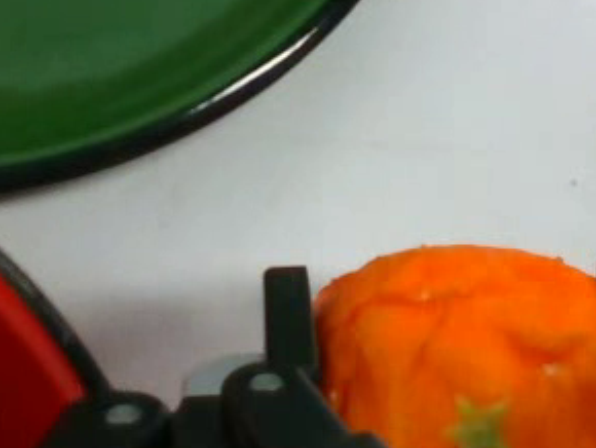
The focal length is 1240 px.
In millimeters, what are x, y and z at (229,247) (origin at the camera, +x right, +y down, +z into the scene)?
(-15, 5, 275)

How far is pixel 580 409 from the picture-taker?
0.561 feet

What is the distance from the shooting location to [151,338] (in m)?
0.270

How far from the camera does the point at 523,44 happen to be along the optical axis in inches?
11.29

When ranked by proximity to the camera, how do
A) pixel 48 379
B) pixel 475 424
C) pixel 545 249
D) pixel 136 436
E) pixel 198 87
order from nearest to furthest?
pixel 136 436
pixel 475 424
pixel 48 379
pixel 198 87
pixel 545 249

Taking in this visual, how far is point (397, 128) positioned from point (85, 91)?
2.78 inches

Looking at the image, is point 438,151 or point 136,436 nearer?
point 136,436

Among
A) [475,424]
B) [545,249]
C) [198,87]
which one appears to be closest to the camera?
[475,424]

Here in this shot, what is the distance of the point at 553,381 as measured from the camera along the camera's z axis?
0.171 m

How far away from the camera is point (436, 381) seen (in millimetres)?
169

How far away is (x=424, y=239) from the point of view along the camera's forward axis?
27.6 centimetres

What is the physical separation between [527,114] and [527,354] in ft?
0.395

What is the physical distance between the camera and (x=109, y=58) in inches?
10.93

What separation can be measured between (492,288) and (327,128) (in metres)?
0.106

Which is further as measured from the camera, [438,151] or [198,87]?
[438,151]

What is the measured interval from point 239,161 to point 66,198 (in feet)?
0.129

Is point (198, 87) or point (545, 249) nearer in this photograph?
point (198, 87)

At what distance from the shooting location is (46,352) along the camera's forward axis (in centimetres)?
22.7

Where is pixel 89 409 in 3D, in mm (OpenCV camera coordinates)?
(-24, 22, 145)

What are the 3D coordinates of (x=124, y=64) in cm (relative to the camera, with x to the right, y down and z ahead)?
(-3.9, -3.6, 27.6)

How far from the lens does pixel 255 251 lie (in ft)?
0.902

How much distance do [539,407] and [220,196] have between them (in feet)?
0.403

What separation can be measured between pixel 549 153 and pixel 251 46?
0.073 m
